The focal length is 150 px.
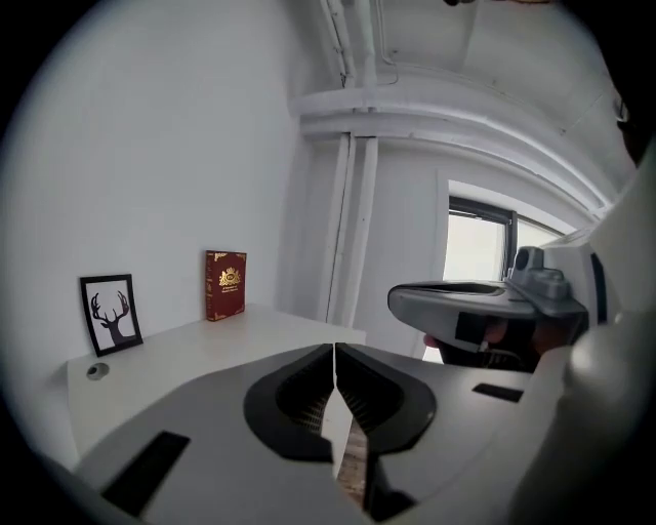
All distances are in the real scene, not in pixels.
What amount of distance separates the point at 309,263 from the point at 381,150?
3.597 feet

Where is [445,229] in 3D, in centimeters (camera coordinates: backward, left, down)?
(-97.6, -84.7, -26.2)

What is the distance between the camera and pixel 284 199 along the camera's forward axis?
95.2 centimetres

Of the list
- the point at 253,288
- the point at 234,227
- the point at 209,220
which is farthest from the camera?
the point at 253,288

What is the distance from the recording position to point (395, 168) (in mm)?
1037

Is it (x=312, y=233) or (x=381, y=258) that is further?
(x=312, y=233)

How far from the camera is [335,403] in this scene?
0.27m

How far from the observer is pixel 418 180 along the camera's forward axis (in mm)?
1006

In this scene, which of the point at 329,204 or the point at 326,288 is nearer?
the point at 326,288

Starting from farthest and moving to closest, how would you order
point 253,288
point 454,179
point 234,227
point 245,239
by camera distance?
point 454,179, point 253,288, point 245,239, point 234,227

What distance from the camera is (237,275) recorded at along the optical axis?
0.61m

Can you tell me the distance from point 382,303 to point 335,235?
59.3 centimetres

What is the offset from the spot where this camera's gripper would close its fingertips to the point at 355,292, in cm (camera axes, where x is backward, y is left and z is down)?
(-88.0, -15.3, 13.0)

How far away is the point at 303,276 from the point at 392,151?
1248mm

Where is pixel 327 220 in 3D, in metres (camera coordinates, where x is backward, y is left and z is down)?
(-1.199, 0.023, -0.347)

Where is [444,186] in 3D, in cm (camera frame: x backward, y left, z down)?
(-96.6, -88.3, -61.0)

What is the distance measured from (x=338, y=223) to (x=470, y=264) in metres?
1.26

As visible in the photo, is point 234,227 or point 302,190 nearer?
point 234,227

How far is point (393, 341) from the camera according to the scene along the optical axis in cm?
107.6

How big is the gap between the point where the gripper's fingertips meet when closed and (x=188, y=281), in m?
0.61

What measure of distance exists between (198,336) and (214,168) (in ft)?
2.00

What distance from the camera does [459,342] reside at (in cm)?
7.5

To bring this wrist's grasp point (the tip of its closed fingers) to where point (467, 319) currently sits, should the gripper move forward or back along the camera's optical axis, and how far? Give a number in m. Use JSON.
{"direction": "back", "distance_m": 0.039}

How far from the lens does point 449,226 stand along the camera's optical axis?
1.16 meters

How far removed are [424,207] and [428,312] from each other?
1.20 metres

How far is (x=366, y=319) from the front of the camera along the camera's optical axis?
110.8 centimetres

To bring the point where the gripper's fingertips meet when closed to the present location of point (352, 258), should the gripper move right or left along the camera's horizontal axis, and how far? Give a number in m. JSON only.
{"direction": "right", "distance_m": 0.132}
